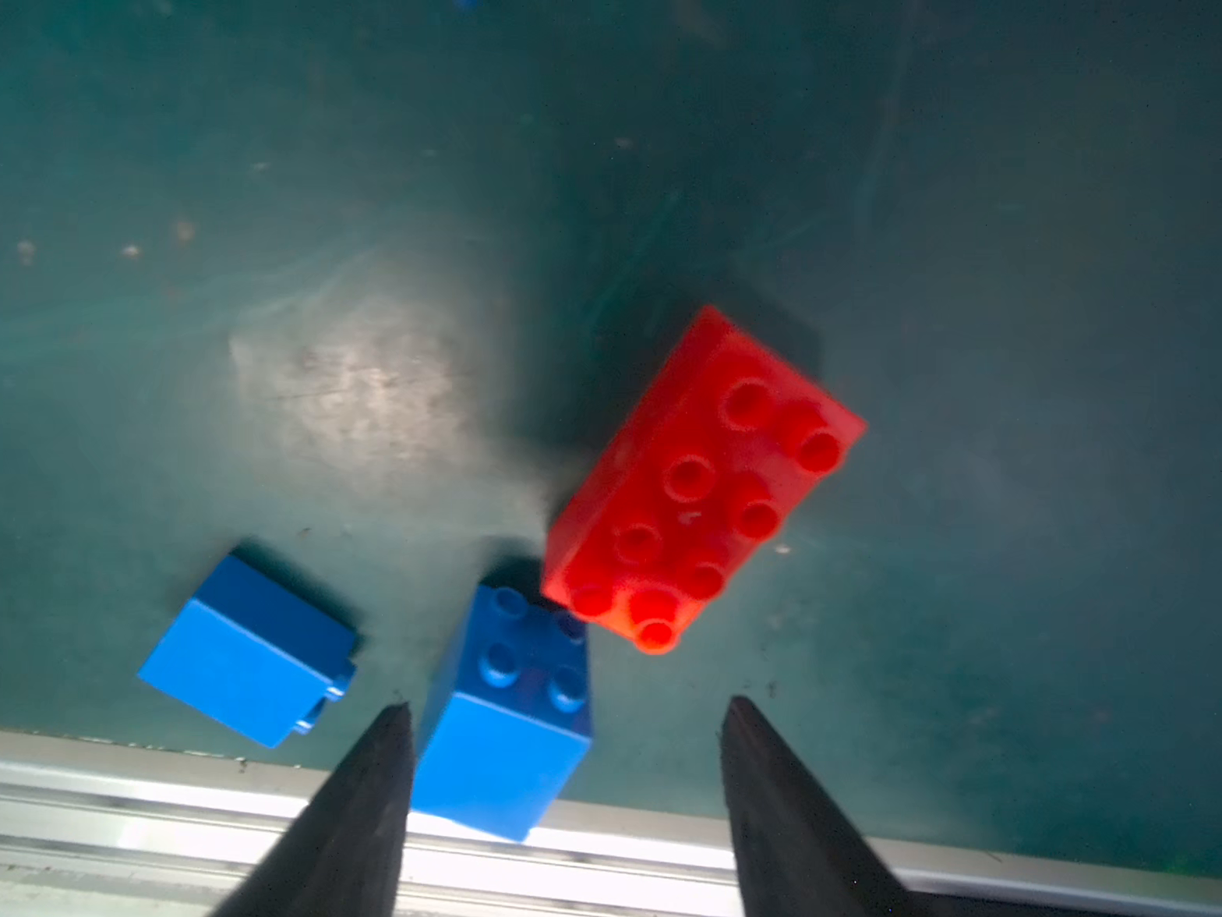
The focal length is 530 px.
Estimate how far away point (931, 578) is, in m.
0.136
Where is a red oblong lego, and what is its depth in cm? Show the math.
Pixel: (736, 433)
Edges: (603, 625), (787, 365)
Apparent size = sqrt((787 - 603)**2 + (625 - 365)**2) = 319 px
Actual size ~ 6.3 cm
Depth = focal length * actual size / apparent size = 530 * 6.3 / 319 = 10.5 cm
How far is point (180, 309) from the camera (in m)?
0.110
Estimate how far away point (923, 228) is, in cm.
10.2
